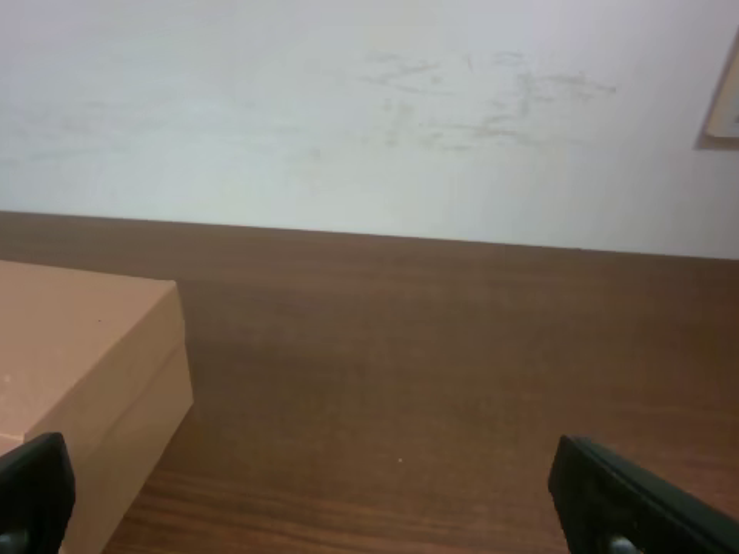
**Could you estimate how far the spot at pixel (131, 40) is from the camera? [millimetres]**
Its depth is about 531 millimetres.

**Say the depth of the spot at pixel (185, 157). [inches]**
Approximately 23.4 inches.

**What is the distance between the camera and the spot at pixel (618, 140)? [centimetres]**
Roughly 56.8 centimetres.

